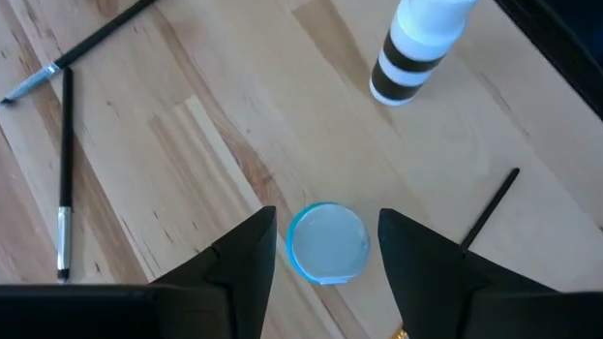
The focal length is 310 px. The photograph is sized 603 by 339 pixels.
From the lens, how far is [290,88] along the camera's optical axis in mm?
225

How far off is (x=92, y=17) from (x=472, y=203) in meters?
0.31

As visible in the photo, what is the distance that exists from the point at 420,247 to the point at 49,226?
241mm

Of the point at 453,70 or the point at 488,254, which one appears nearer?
the point at 488,254

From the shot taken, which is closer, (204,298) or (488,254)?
(204,298)

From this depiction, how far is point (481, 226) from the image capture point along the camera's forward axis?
0.20 meters

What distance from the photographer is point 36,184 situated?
0.21 meters

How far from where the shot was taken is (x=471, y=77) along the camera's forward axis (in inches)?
8.79

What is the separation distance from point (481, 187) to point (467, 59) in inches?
3.69

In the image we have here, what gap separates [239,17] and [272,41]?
1.29 inches

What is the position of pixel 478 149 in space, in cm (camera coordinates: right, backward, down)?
(12.0, -21.2, -1.3)

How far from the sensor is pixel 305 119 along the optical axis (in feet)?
0.72

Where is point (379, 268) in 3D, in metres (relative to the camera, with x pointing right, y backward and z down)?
(0.050, -0.197, 0.063)

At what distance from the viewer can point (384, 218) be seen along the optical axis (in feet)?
0.32

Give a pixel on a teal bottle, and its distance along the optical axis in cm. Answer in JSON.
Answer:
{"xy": [327, 242], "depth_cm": 11.8}

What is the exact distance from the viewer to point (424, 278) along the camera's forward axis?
7.4cm

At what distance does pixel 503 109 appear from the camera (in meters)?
0.22

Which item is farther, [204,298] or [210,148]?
[210,148]
